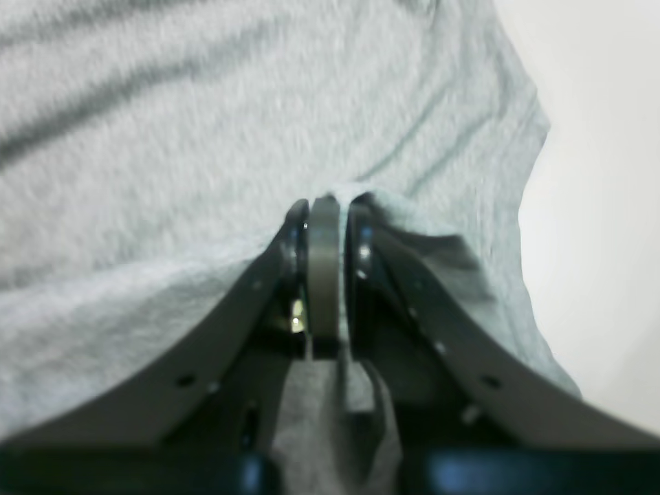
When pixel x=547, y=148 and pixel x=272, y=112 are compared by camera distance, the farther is pixel x=547, y=148.
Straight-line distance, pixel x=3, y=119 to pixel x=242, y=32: 0.113 m.
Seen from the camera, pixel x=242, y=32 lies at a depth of 0.197 m.
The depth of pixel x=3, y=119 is 0.174 m.
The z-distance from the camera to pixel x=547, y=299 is 0.210 m.
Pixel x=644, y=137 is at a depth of 0.234 m.
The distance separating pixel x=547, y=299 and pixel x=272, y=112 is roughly 0.185 m.
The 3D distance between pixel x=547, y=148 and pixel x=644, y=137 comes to 0.076 m.
